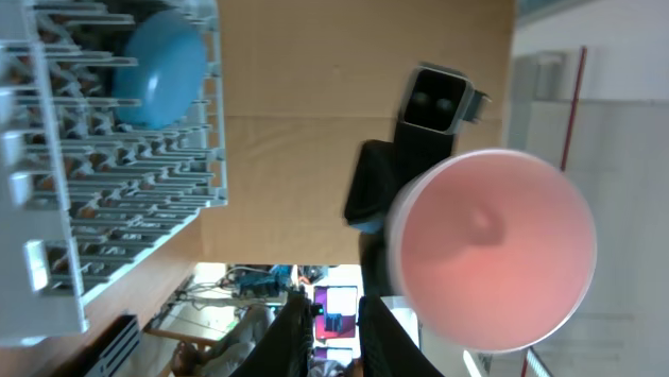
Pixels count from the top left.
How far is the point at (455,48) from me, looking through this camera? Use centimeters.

80

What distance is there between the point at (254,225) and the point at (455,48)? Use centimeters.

67

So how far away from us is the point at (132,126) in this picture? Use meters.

0.57

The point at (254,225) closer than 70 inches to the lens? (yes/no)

Yes.

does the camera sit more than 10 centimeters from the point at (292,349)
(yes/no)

No.

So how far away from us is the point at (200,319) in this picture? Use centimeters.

261

